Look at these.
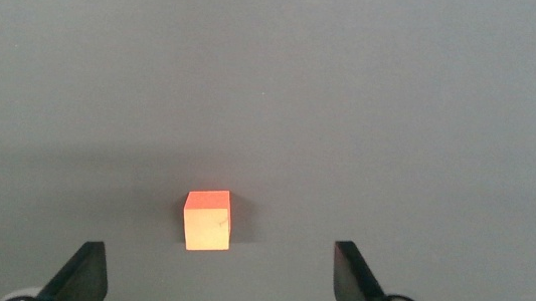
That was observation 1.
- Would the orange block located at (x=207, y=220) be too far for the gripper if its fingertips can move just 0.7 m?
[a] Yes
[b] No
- [b] No
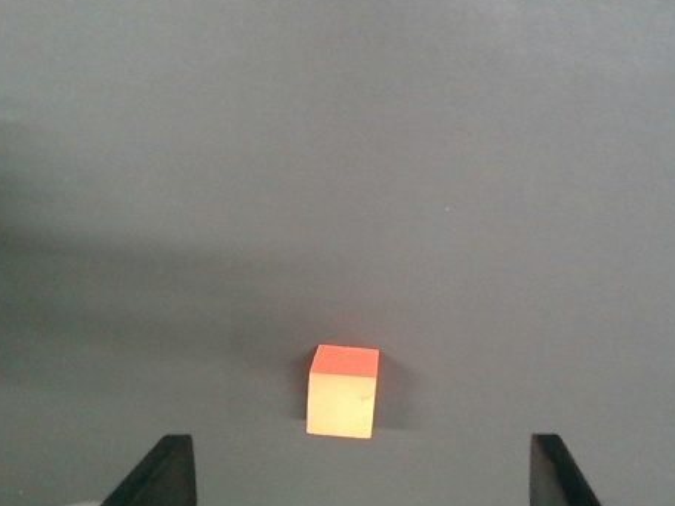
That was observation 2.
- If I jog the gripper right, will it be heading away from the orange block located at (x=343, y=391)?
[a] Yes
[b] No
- [a] Yes
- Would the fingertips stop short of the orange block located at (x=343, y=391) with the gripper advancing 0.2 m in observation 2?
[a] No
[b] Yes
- [b] Yes
